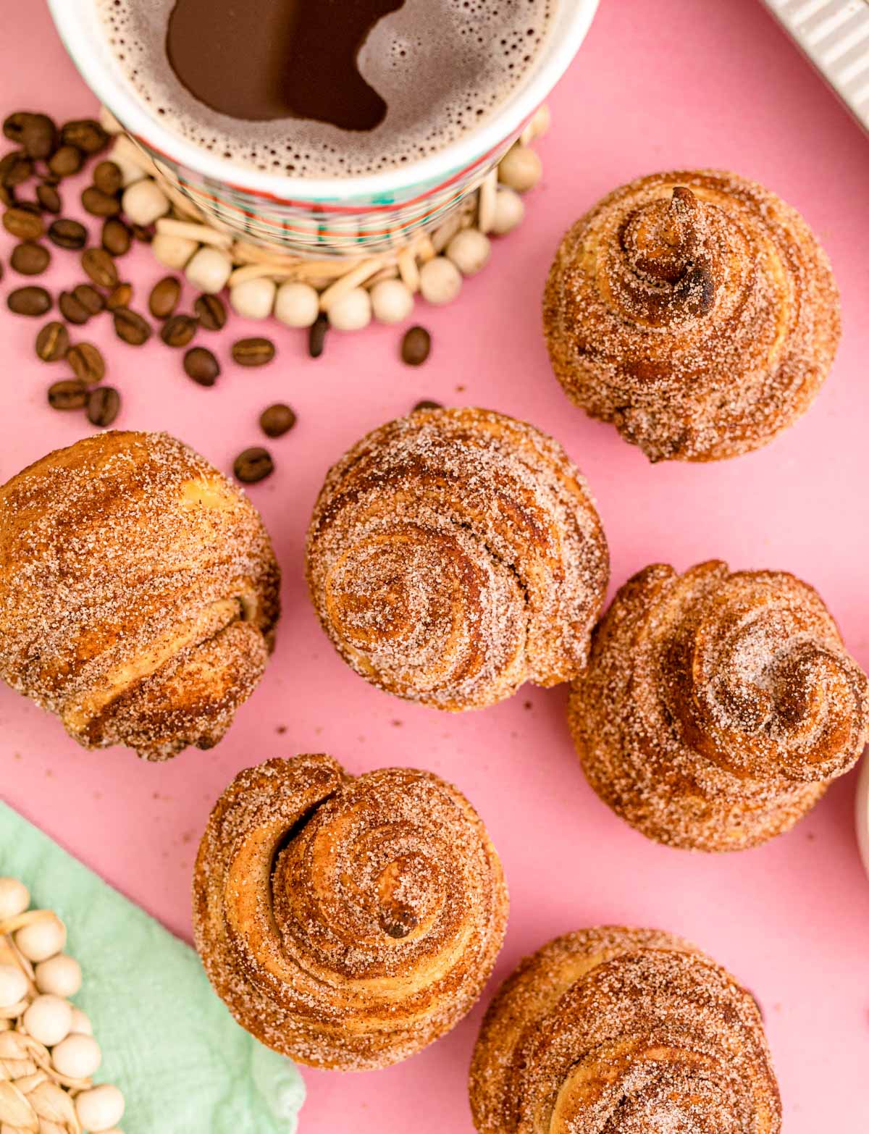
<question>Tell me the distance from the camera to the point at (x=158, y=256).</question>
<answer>0.462 metres</answer>
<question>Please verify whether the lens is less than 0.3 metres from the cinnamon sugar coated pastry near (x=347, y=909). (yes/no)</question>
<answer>no</answer>
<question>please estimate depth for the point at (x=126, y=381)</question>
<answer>0.464 metres</answer>
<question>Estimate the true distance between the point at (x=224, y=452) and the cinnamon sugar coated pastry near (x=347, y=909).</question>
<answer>0.134 metres</answer>
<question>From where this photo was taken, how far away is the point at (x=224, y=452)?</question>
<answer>0.467 metres</answer>
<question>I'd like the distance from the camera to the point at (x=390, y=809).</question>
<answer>0.417 metres</answer>
